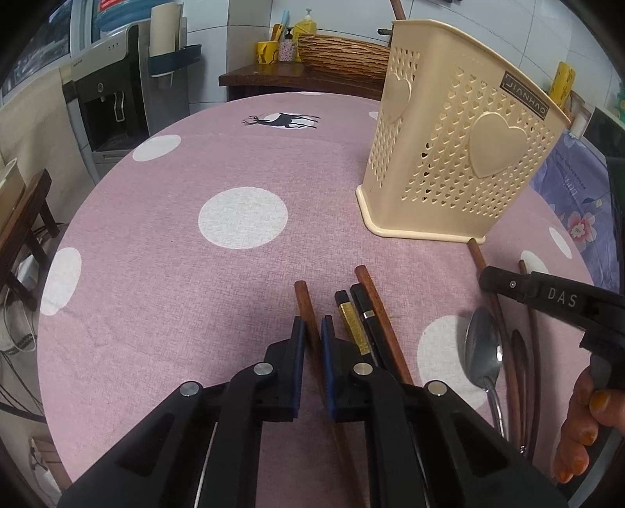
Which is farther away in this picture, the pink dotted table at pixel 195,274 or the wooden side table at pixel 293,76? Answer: wooden side table
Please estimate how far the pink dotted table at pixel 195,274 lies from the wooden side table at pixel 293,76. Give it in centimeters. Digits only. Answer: 66.2
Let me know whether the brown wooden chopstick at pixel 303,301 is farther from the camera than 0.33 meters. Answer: no
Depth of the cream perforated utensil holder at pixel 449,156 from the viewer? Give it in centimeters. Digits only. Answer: 11.9
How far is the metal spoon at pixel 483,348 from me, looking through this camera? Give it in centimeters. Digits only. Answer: 11.3
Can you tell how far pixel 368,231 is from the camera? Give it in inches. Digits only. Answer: 7.1
